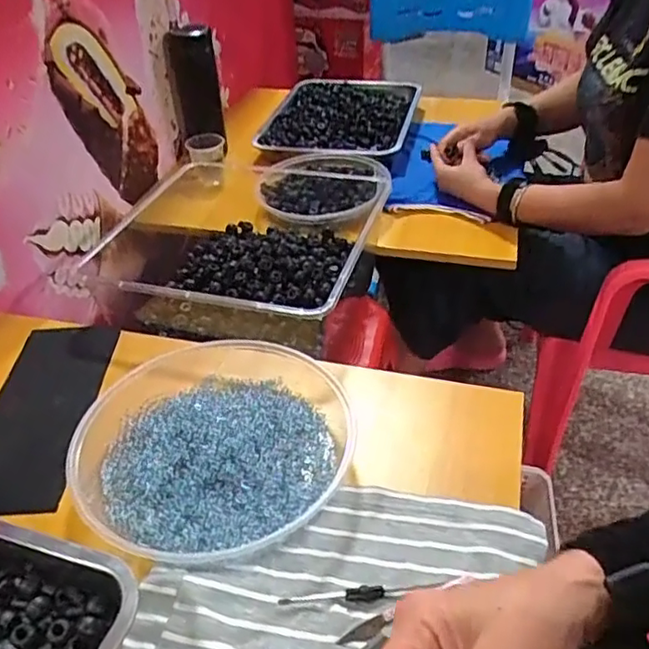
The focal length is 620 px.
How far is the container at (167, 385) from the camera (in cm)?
52.2
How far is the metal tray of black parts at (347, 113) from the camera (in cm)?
115.2
